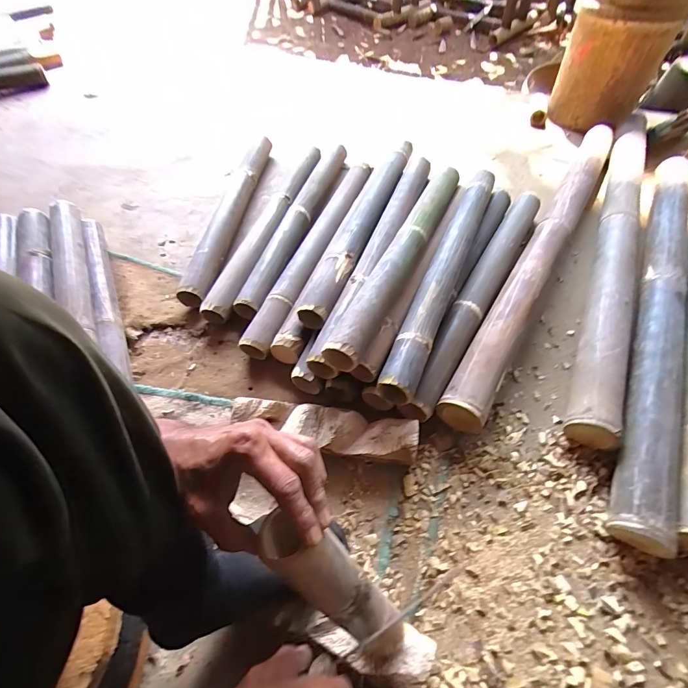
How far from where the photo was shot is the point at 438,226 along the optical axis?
82.0 centimetres

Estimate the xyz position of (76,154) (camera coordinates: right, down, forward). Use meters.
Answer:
(-0.850, -0.604, 1.155)

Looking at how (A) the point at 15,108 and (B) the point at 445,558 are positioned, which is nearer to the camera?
(B) the point at 445,558

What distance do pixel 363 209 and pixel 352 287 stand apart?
0.230m

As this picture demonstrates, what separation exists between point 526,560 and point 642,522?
15.5 cm

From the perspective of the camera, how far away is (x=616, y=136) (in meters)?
1.072

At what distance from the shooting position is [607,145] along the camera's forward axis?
1.058 m

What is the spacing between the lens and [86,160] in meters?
1.137

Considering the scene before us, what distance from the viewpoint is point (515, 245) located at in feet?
2.697

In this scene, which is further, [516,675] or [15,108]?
[15,108]

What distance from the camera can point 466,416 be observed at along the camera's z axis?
1.929 ft

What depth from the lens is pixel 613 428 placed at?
1.792ft

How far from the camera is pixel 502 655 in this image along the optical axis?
463 mm

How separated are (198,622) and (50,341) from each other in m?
0.376

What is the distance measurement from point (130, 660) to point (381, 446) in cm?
40.2

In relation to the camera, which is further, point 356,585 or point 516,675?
point 516,675

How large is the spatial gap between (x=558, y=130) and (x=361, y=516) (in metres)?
1.391

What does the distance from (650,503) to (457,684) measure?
33.7cm

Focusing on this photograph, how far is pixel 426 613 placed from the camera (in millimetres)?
490

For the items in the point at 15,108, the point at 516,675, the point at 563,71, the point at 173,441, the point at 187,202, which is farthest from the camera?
the point at 15,108

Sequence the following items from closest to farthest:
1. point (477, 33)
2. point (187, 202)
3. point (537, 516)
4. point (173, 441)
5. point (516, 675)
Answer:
point (173, 441)
point (516, 675)
point (537, 516)
point (187, 202)
point (477, 33)

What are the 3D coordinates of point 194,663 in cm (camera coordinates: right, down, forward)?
(-18.7, 39.7, 46.2)

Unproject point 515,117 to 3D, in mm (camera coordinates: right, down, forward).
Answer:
(632, -840, 1349)
